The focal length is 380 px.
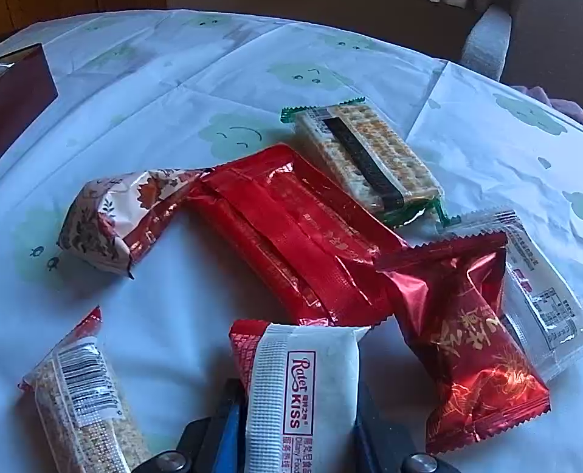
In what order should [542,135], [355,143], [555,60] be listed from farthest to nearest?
1. [555,60]
2. [542,135]
3. [355,143]

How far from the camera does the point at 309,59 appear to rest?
0.298m

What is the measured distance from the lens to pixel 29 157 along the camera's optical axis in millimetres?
199

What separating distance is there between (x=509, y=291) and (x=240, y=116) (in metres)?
0.185

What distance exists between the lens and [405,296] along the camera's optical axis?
0.118 m

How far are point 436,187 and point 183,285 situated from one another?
120 millimetres

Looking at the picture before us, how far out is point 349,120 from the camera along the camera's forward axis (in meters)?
0.203

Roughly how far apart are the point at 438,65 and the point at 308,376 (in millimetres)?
324

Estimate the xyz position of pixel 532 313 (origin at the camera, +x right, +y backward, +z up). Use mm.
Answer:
(101, -130, -28)

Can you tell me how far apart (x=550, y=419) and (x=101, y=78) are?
0.388m

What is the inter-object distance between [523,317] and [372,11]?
1297 millimetres

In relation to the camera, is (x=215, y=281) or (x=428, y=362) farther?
(x=215, y=281)

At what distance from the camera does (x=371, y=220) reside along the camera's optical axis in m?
0.153

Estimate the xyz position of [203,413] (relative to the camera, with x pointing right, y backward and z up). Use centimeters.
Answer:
(-2.9, -11.1, -5.8)

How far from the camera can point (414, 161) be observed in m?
0.178

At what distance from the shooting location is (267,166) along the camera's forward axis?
183 millimetres

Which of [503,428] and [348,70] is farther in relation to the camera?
[348,70]

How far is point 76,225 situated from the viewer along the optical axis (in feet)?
0.460

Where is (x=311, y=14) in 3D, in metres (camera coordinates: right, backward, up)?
(0.072, -1.242, 0.855)

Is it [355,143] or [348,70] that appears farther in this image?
[348,70]

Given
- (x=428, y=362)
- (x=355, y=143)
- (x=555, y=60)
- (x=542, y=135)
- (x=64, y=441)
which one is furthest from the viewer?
(x=555, y=60)

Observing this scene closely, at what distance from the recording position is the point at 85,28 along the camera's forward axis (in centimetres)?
43.0

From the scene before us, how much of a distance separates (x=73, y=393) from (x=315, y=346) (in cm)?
7.5
